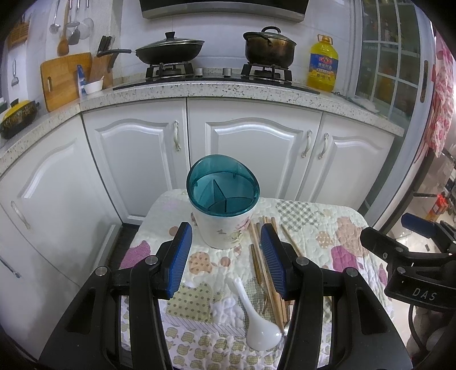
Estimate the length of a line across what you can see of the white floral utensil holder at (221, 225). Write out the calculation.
Physical size ≈ 11.2 cm
Edges: (186, 188), (252, 214)
Size in pixels = sqrt((252 - 186)^2 + (214 - 188)^2) = 71 px
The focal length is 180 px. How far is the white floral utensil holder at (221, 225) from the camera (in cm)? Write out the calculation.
Distance from the camera = focal length * physical size / size in pixels = 180 * 11.2 / 71 = 28.4 cm
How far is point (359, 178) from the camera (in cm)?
64.9
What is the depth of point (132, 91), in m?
0.428
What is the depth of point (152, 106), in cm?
48.4
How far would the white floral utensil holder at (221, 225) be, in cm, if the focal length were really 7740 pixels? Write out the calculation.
Distance from the camera = focal length * physical size / size in pixels = 7740 * 11.2 / 71 = 1221.0 cm
